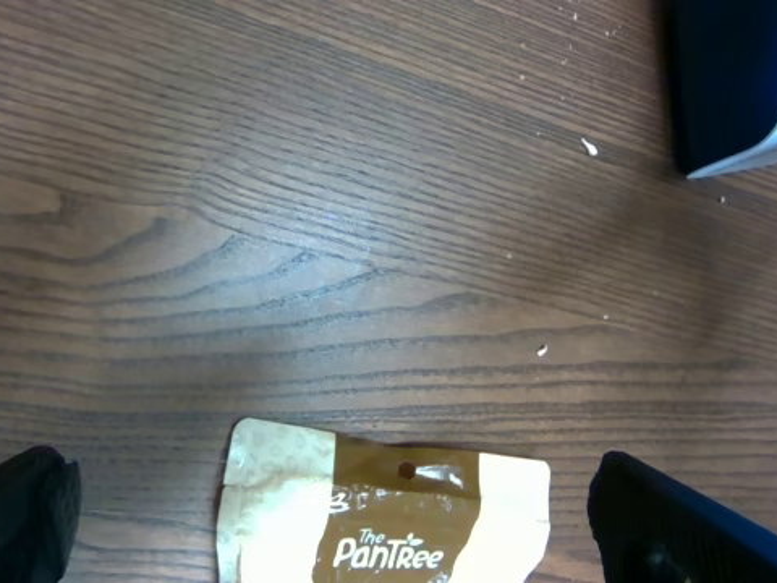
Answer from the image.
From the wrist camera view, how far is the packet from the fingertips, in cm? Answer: 13.5cm.
